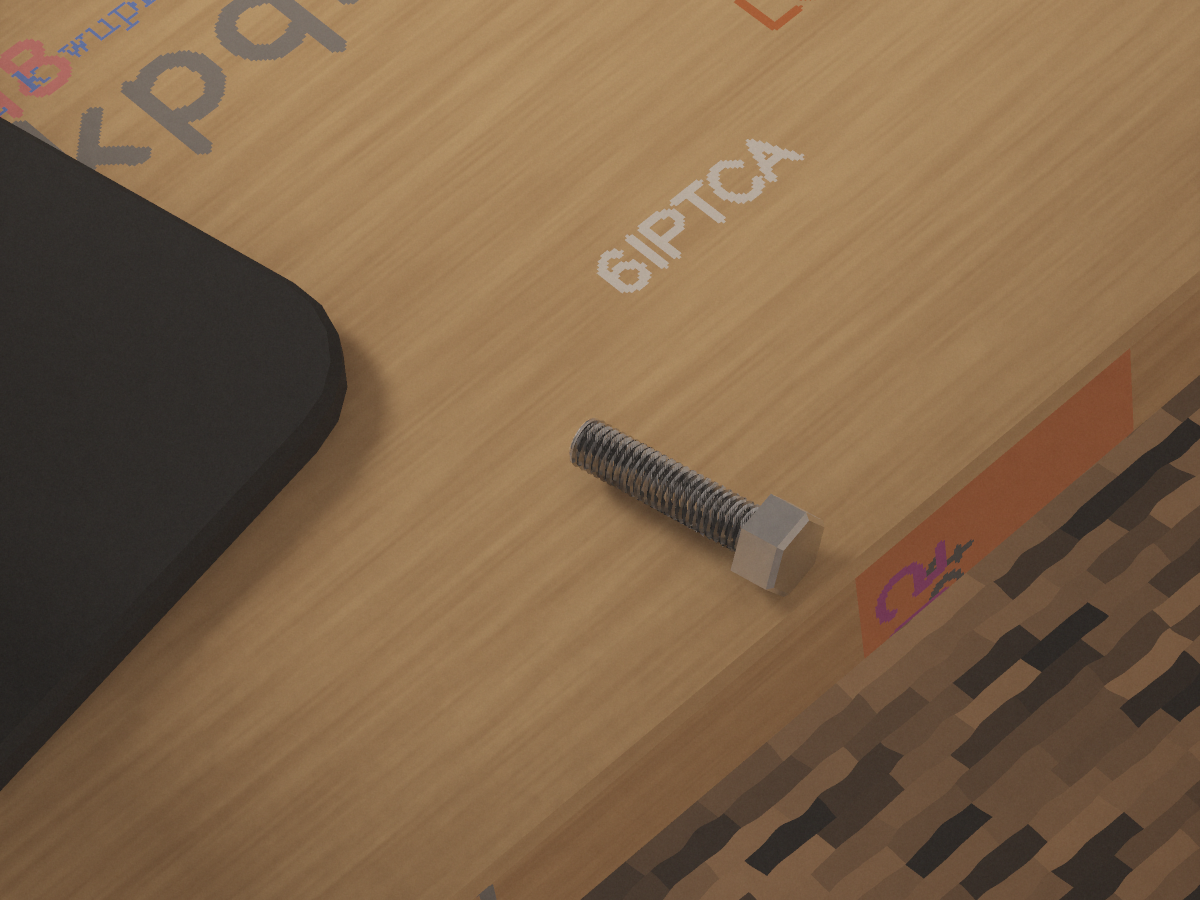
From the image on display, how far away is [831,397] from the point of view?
99.6 centimetres

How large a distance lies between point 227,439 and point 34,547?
0.135ft

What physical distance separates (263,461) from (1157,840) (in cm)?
106.3

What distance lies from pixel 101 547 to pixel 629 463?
9.8 cm

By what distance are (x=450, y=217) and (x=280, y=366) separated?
52 millimetres

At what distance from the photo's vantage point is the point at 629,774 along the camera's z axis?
956 millimetres

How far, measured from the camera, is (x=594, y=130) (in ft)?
3.413

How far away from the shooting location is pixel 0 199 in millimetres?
1033

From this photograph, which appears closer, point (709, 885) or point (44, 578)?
point (44, 578)

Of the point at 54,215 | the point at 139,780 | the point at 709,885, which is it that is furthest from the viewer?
the point at 709,885

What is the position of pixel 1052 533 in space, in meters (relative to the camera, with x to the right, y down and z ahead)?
(0.176, 0.033, 2.094)

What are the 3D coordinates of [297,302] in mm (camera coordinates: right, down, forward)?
(-57, -28, 1010)

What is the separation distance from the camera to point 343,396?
100.4cm

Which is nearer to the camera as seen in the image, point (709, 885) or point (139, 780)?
point (139, 780)

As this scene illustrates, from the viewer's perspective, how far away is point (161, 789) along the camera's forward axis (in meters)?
0.960

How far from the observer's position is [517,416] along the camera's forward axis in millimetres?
1001

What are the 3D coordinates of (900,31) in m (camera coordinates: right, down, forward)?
(0.058, -0.081, 1.047)

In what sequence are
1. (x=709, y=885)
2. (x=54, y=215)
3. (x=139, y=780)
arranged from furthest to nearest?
1. (x=709, y=885)
2. (x=54, y=215)
3. (x=139, y=780)

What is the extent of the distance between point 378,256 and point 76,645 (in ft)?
0.350

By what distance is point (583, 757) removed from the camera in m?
0.955

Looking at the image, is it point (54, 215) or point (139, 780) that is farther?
point (54, 215)

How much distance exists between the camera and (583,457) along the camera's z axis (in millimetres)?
983

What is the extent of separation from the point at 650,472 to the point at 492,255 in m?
0.071
